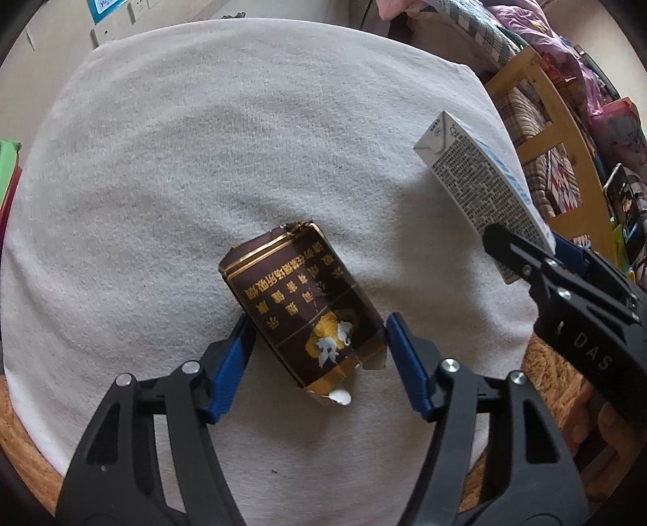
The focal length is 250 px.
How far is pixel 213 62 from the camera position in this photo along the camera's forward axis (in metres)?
0.15

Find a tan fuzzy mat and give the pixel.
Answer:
(562, 389)

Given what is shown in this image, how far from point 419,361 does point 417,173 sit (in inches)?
5.34

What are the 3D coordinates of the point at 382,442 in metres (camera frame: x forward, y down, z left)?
(0.123, 0.121, -0.039)

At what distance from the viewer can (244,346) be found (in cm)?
9.8

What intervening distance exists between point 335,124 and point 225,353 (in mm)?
157

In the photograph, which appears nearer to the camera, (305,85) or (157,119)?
(157,119)

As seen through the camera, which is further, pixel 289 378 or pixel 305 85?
pixel 305 85

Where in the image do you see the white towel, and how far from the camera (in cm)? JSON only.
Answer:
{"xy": [201, 162], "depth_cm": 13.3}

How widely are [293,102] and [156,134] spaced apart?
10.1 centimetres

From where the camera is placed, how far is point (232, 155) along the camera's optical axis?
0.14 m

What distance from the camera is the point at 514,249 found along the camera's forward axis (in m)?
0.10

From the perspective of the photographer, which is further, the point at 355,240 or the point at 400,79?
the point at 400,79

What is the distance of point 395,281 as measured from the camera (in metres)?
0.14

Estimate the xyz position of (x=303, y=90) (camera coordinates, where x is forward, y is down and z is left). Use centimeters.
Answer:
(16.0, -12.5, 1.4)

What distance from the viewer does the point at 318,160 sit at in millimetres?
150

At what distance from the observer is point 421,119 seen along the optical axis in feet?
0.60

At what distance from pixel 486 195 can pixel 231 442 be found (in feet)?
0.67

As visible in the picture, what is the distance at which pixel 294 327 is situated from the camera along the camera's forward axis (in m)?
0.10
